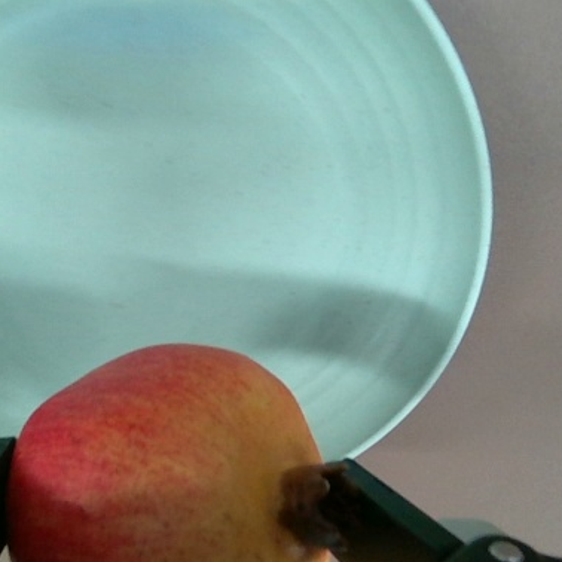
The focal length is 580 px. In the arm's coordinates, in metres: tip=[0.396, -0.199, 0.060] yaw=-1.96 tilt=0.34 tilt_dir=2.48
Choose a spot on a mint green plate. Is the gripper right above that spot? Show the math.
Mint green plate: pixel (52, 150)
Where the gripper would land: (199, 380)
Gap right in the image ≈ -0.044 m
Gap up in the image ≈ 0.086 m
Image right, in the arm's axes = (cos(yaw), sin(yaw)) = (cos(-1.96), sin(-1.96)) = (-0.379, -0.925)
Image up, in the arm's axes = (-sin(yaw), cos(yaw)) = (0.925, -0.379)
Move = gap right * image right + gap up * image up = -0.044 * (-0.379, -0.925) + 0.086 * (0.925, -0.379) = (0.096, 0.008) m
New position = tip + move = (0.396, -0.199) + (0.096, 0.008) = (0.492, -0.191) m
Length of the move = sqrt(0.096^2 + 0.008^2) = 0.096 m
Lined up (within 0.02 m)? 0.096 >= 0.02, so no
